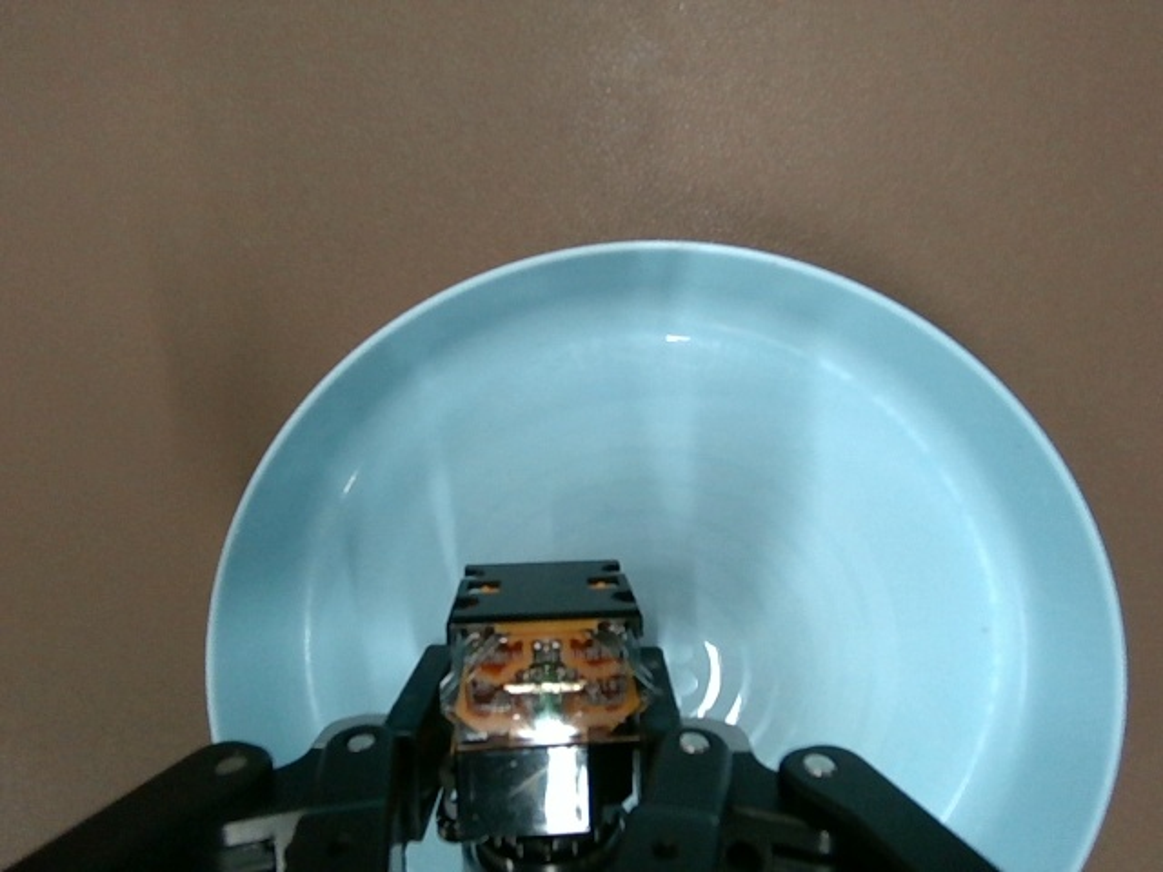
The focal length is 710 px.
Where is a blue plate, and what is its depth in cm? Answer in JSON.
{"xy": [858, 544], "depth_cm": 15.3}
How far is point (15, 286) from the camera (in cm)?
15.8
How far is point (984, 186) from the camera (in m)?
0.14
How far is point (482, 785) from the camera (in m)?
0.12
